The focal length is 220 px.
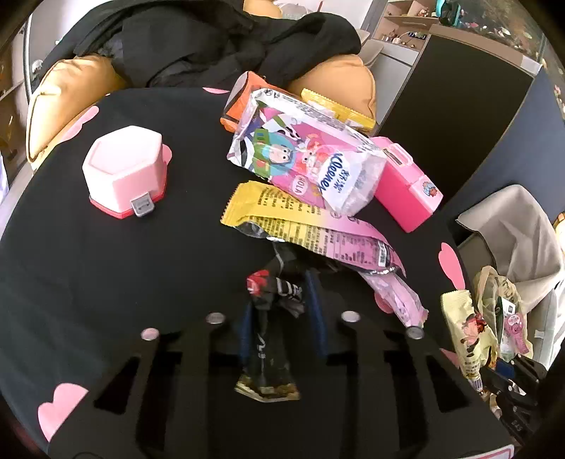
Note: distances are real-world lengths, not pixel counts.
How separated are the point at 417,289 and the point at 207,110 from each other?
0.988ft

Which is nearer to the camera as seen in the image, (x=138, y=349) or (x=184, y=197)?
(x=138, y=349)

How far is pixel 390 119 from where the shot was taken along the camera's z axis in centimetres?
65.7

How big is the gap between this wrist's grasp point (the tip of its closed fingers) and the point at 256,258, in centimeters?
2.3

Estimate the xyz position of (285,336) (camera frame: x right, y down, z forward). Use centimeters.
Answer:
(0.3, 6.5, 11.6)

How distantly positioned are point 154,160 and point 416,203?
237mm

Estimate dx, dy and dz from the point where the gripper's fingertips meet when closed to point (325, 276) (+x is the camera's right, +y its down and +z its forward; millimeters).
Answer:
(32, 2, 18)

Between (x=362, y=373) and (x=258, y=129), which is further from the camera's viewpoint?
(x=258, y=129)

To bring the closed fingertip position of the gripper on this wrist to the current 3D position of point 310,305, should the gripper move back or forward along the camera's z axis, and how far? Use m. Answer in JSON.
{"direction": "back", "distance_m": 0.039}

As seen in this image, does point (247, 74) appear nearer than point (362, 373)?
No

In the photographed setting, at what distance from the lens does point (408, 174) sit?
0.664 feet

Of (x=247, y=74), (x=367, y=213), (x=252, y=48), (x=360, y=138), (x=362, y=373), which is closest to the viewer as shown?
(x=362, y=373)

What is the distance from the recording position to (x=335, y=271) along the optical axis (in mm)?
153

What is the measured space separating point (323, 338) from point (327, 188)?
106 millimetres

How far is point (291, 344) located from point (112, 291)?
0.363 feet

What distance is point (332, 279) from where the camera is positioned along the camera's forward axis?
0.490 ft

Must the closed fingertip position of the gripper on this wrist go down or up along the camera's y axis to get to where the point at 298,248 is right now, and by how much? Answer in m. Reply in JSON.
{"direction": "up", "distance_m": 0.020}

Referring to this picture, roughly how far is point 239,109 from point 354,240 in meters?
0.144

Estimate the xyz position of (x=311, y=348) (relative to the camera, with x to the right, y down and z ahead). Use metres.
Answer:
(0.019, 0.074, 0.115)

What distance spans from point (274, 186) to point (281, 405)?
0.151m

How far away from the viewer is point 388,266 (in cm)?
13.4

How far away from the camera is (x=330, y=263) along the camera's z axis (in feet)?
0.490

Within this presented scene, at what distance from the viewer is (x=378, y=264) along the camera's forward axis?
5.29 inches

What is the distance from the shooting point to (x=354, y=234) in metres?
0.139

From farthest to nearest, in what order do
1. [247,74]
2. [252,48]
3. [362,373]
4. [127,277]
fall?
[252,48]
[247,74]
[127,277]
[362,373]

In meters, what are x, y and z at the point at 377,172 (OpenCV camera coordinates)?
(0.064, -0.035, 0.130)

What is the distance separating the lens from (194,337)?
0.065 m
